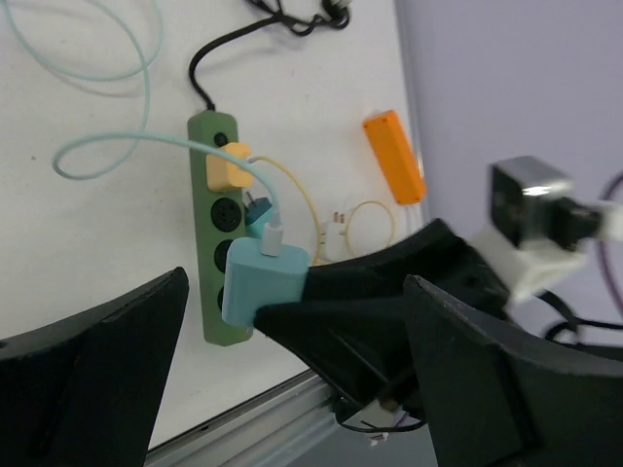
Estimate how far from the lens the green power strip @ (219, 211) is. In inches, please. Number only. 15.7
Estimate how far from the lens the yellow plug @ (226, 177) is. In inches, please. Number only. 14.3
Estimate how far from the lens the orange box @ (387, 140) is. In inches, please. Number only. 24.1
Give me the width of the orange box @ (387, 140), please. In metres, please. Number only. 0.055
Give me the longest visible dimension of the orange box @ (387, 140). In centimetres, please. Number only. 16.1
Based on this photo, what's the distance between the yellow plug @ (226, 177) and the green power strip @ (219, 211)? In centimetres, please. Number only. 4.9
